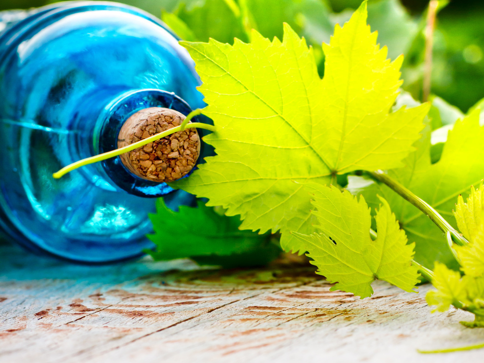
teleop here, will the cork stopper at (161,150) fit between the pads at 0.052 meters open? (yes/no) Yes.
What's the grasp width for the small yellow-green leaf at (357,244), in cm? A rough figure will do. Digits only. 3
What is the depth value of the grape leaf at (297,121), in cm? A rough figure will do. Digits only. 25
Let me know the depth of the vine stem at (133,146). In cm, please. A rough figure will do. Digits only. 25
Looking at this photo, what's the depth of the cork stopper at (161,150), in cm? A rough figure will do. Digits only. 26
